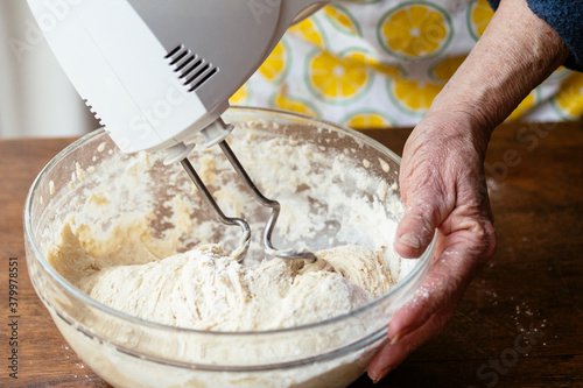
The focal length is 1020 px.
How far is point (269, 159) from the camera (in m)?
0.81
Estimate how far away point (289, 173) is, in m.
0.81
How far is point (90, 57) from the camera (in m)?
0.59
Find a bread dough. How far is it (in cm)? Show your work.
Pixel: (222, 284)
Endpoints: (51, 263), (385, 291)
Apparent span = sqrt((385 - 51)^2 + (291 - 263)^2) = 335 px
Actual span ≈ 22.3 cm
Depth = focal length * actual span / apparent span = 1020 * 22.3 / 335 = 67.9 cm
